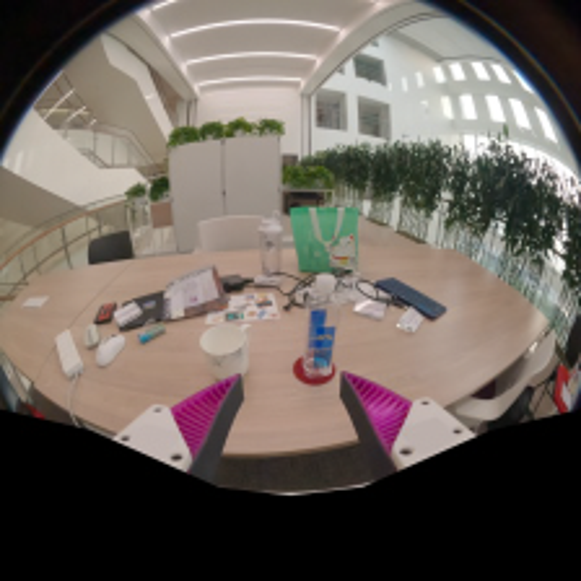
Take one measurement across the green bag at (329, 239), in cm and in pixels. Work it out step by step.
Real span ≈ 23.8 cm
Edges: (294, 239), (356, 239)
Apparent span = 356 − 294 = 62 px
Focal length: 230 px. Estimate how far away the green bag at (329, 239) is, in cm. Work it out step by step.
Distance = focal length × real span ÷ apparent span = 230 × 23.8 ÷ 62 = 88.3 cm
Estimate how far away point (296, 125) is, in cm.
574.3
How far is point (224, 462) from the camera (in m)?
0.823
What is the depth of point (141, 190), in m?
2.571
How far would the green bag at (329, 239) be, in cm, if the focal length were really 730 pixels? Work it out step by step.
Distance = focal length × real span ÷ apparent span = 730 × 23.8 ÷ 62 = 280.2 cm
